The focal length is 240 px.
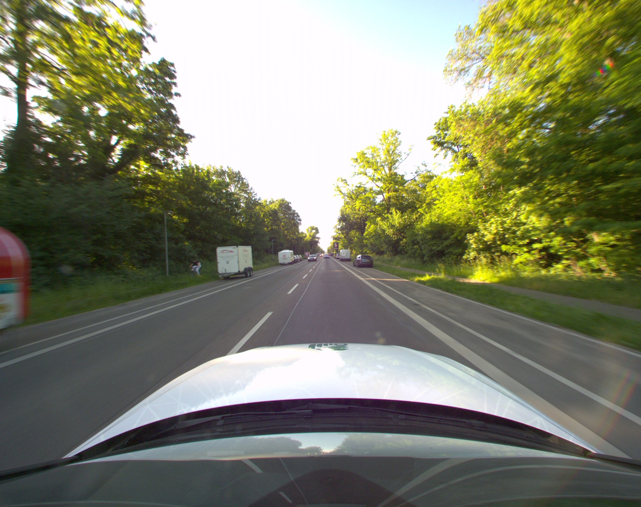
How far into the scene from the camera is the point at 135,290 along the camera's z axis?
36.2 ft

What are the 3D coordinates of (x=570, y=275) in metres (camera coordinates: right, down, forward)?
(11.17, 1.03, 10.90)

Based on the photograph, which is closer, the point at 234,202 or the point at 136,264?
the point at 136,264

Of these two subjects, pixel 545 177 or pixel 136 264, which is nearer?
pixel 545 177

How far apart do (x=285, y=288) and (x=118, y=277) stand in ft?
36.5

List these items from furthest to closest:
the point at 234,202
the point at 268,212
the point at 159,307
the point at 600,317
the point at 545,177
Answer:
the point at 268,212, the point at 234,202, the point at 545,177, the point at 159,307, the point at 600,317

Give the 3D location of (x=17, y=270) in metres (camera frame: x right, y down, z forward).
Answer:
(-5.77, 0.33, 4.50)

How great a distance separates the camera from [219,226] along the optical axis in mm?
31959

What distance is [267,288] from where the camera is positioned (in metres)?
11.0

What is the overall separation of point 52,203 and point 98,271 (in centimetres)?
445

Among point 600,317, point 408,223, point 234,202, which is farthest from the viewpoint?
point 234,202

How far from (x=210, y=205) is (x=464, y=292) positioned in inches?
1230

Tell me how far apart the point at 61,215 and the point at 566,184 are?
22.6m

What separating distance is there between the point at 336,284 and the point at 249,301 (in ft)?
15.6

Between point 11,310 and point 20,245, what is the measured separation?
1.21 meters

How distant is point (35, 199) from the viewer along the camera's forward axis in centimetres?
1015

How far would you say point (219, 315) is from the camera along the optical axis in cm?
627

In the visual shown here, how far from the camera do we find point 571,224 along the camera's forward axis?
9610 millimetres

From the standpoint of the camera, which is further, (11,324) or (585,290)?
(585,290)

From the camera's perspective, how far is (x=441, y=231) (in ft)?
71.6

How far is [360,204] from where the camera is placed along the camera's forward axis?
37.6m

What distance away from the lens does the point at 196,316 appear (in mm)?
6226

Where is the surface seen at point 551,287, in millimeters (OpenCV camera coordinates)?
(8939, 1368, 9461)
